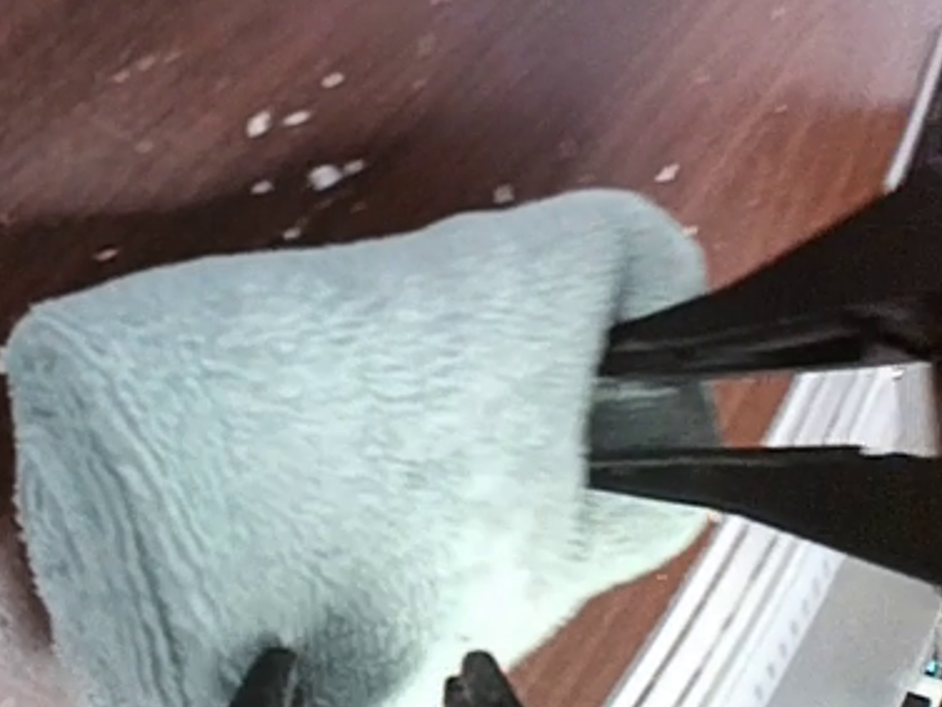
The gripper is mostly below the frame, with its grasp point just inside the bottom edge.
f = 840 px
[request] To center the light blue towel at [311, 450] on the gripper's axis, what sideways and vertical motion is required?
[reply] Left by 0.008 m, up by 0.024 m
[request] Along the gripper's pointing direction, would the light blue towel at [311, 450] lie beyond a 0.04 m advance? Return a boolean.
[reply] False
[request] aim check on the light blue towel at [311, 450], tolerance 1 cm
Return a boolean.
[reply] False
